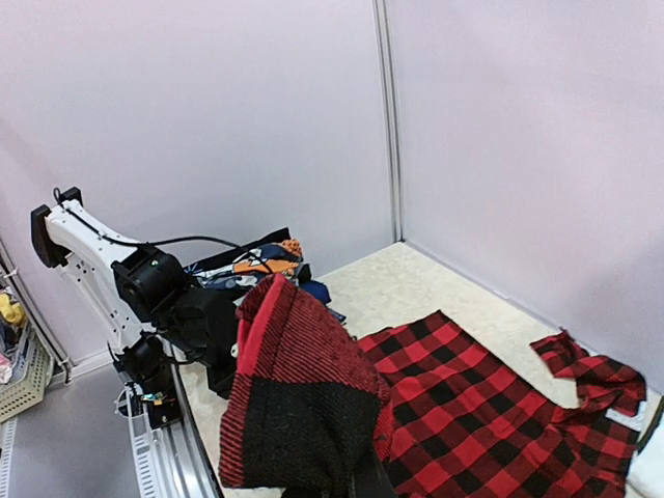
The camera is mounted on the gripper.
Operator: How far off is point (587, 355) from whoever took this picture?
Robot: Approximately 56.1 centimetres.
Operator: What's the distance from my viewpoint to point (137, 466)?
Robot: Approximately 47.7 centimetres.
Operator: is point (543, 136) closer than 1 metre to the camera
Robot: Yes.
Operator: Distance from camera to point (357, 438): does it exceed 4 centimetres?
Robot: Yes.
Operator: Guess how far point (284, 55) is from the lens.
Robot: Approximately 72.3 centimetres.
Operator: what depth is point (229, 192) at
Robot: Approximately 78.9 centimetres.
